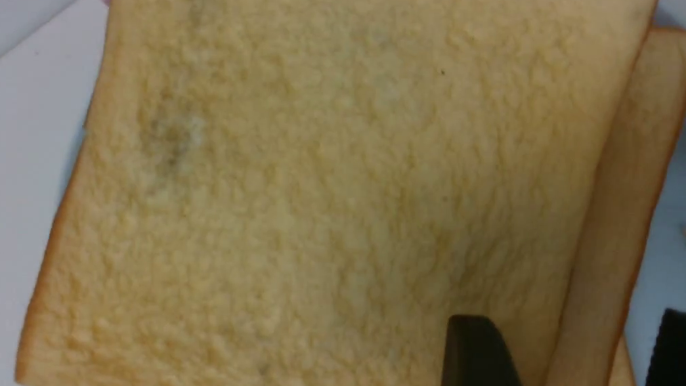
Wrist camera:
Q: If I'm looking through this camera, how far away is the covering slice located at 331,194? Roughly is fine.
A: approx. 5 inches
Q: Judging from the image, how far is the surface at 280,0 from the covering slice located at 331,194? Roughly is fine.
A: approx. 2 inches
Q: What's the z-distance of the surface at 280,0 from the camera? Roughly is fine.
A: approx. 5 inches
Q: Let me know the depth of the surface at 393,270. Roughly is fine.
A: approx. 5 inches
Q: How far away does the surface at 529,88 sit from the point where this was shot? Roughly is fine.
A: approx. 5 inches
Q: Camera-to-surface at 640,385 range? Roughly is fine.
A: approx. 5 inches
